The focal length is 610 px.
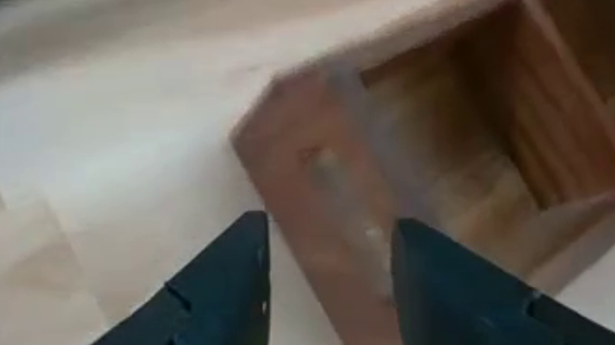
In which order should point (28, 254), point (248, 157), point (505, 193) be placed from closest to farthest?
1. point (28, 254)
2. point (248, 157)
3. point (505, 193)

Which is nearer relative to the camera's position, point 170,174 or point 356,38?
point 170,174

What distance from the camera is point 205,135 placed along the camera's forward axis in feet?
0.588

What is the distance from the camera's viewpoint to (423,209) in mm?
131

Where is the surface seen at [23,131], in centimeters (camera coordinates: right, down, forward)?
(-7.8, -1.1, 16.1)

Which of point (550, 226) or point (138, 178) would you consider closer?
point (138, 178)

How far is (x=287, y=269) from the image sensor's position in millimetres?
179

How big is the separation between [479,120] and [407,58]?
0.032m

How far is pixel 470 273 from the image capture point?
0.083m

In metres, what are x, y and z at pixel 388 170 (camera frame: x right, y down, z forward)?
(0.017, -0.001, 0.130)

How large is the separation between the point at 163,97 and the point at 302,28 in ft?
0.176

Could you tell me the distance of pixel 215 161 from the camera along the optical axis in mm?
178

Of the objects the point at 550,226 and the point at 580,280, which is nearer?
the point at 550,226

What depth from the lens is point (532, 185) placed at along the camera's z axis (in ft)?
0.665

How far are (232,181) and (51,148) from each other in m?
0.051

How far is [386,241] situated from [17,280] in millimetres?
93

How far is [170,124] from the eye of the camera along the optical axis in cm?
17.6

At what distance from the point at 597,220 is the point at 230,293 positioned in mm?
130

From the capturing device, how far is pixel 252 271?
83 mm

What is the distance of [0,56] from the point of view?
0.163 meters

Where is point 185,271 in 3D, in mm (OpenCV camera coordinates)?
(-17, 13, 82)

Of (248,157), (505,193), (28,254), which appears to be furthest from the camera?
(505,193)
